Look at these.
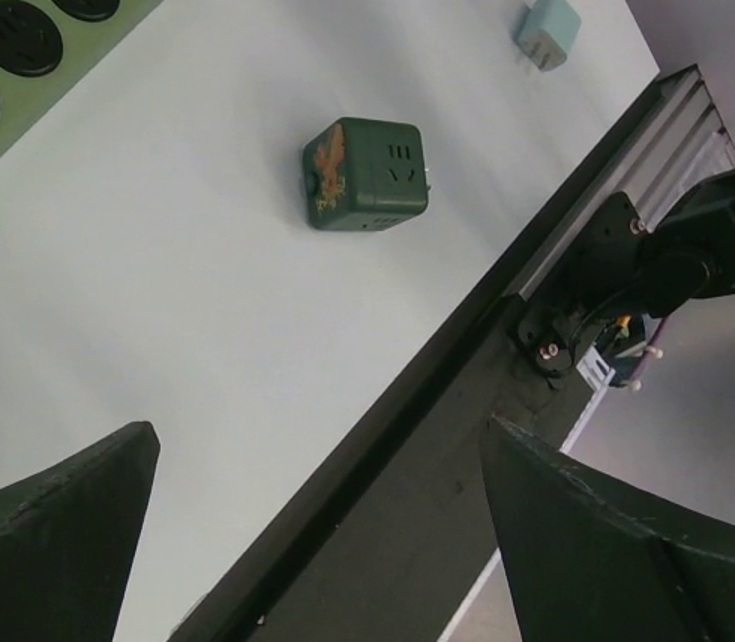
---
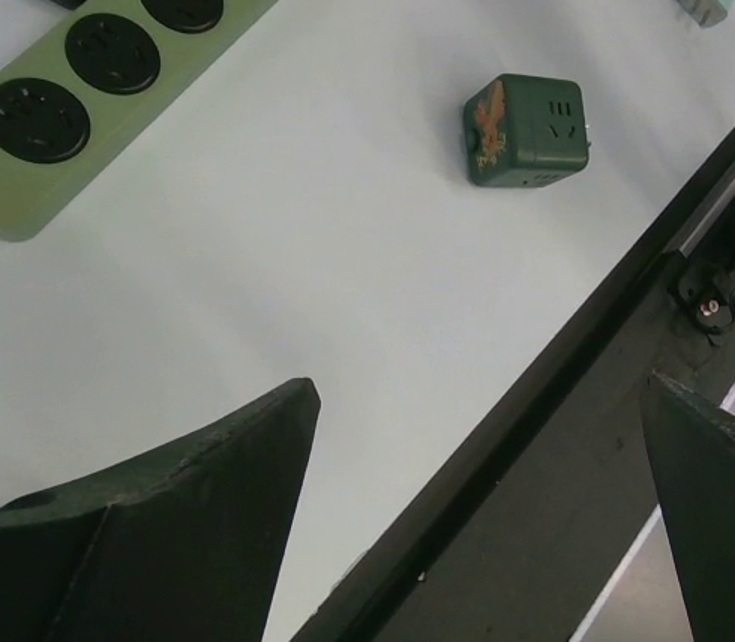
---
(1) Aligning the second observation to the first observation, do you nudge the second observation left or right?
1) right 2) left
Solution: 2)
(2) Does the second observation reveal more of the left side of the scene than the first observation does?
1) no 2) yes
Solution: 2)
